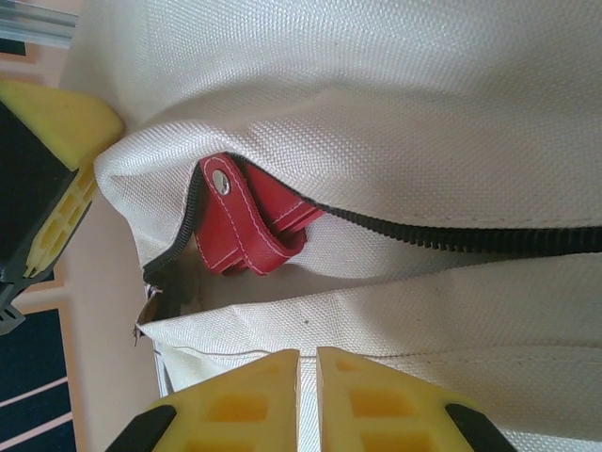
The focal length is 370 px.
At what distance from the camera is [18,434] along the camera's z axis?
0.513 m

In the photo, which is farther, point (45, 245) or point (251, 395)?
point (45, 245)

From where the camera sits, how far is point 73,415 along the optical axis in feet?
1.798

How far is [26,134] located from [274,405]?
11.0 cm

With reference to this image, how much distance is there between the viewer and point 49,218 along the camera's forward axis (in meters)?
0.112

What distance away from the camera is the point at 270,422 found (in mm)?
59

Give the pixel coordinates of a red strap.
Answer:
(246,231)

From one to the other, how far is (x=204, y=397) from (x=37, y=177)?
0.285 feet

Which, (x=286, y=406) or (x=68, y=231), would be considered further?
(x=68, y=231)

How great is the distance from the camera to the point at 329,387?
2.72 inches

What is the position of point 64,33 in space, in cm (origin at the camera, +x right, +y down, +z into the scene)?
(-37.6, -31.3, 58.6)

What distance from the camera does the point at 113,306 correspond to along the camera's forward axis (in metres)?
0.589

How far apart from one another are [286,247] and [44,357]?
1.916 feet

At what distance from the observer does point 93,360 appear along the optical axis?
568 mm

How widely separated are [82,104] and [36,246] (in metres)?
0.057

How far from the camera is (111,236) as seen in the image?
0.599m

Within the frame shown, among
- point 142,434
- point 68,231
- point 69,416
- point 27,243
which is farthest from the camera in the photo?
point 69,416

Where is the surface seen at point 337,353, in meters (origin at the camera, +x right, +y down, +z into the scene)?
(0.008, 0.028, 0.084)
